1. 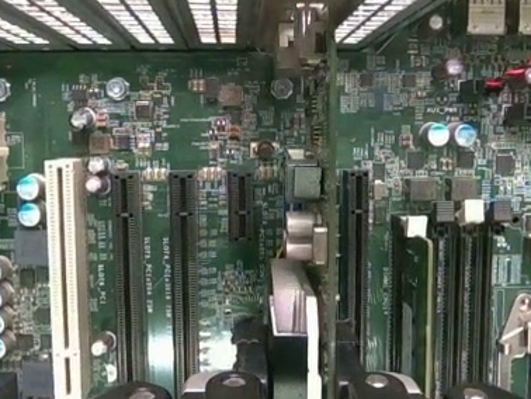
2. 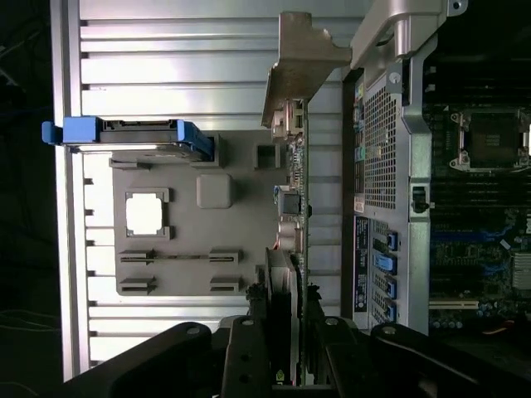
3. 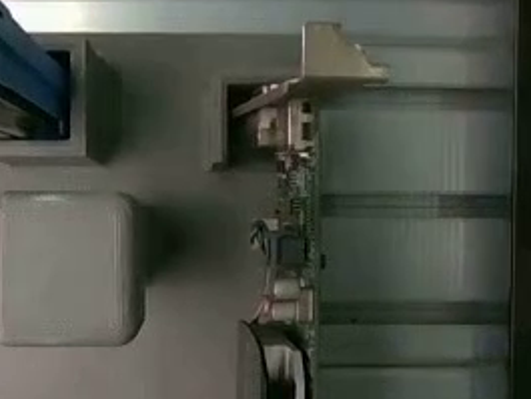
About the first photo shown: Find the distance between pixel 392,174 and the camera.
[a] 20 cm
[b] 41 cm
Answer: a
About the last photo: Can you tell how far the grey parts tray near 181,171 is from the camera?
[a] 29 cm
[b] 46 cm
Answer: a
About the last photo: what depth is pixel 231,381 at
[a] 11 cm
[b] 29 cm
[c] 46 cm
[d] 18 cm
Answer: b
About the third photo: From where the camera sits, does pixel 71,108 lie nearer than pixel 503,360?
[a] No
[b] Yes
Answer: b
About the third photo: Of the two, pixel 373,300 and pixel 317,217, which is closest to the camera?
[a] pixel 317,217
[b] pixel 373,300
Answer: a
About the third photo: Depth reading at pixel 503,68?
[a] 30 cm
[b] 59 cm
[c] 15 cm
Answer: a
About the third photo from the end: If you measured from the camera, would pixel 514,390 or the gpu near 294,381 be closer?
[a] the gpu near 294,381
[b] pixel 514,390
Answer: a
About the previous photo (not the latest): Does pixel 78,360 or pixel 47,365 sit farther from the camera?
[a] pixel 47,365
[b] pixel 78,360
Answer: a
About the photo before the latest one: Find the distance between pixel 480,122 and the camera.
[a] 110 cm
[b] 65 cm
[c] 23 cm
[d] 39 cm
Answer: d
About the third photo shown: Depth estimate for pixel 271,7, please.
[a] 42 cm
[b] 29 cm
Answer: b
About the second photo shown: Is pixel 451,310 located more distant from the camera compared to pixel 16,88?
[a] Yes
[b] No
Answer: b
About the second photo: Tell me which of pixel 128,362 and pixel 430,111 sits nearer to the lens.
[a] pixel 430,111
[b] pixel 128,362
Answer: b
